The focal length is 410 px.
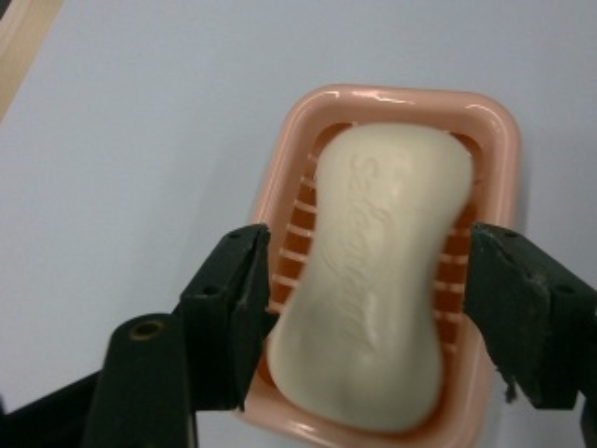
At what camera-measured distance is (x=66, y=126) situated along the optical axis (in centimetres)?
24.7

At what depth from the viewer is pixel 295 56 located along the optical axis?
216 mm

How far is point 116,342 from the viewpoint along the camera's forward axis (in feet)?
0.220

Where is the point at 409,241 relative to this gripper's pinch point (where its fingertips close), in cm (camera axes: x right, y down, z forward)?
(1.2, -0.2, 0.3)

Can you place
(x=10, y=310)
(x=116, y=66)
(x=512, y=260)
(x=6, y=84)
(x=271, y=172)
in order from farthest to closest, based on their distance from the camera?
(x=6, y=84) > (x=116, y=66) > (x=10, y=310) > (x=271, y=172) > (x=512, y=260)

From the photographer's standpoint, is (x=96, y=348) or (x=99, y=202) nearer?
(x=96, y=348)

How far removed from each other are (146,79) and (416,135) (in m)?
0.181

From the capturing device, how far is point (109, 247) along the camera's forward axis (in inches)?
8.32

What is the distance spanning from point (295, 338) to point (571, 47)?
0.573ft

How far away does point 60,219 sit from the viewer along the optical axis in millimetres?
227

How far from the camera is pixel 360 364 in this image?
4.32 inches

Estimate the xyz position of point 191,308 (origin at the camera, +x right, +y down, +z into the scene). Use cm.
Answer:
(-1.8, 1.5, 7.2)

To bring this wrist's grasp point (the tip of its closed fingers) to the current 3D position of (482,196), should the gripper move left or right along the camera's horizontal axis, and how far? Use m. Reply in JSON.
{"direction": "right", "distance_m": 0.042}

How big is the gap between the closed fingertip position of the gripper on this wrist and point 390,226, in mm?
11

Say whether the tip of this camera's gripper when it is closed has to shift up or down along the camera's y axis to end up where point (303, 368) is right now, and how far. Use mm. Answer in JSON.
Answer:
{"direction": "down", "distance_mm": 34}

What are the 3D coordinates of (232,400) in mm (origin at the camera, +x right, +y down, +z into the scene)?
(-12, 32, 74)

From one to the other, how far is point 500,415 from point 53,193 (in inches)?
9.53

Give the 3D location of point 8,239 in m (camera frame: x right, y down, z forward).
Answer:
(-0.155, 0.009, 0.232)

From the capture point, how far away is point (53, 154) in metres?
0.243

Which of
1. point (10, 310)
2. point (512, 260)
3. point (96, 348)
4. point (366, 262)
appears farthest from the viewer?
point (10, 310)

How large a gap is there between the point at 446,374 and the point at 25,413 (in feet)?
0.350

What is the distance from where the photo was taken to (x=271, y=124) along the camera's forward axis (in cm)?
20.6

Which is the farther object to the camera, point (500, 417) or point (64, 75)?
point (64, 75)

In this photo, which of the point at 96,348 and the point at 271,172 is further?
the point at 96,348

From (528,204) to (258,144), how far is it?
12.7 centimetres

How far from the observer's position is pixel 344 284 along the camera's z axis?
0.117m
